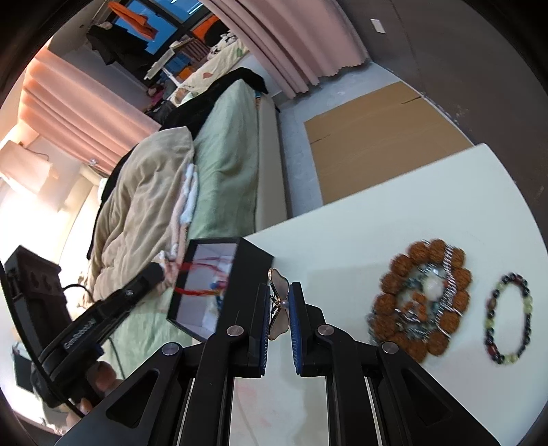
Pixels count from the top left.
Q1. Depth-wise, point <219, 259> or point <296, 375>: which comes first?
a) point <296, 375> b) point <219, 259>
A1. a)

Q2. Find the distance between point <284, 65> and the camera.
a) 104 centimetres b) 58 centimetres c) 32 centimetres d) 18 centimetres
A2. a)

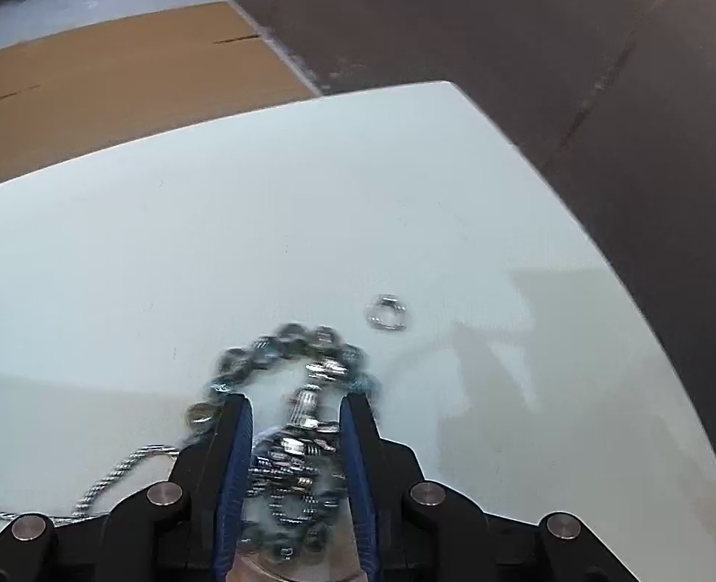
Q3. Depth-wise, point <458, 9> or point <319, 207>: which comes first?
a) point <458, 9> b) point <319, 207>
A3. b)

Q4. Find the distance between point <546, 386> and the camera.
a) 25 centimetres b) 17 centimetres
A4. b)

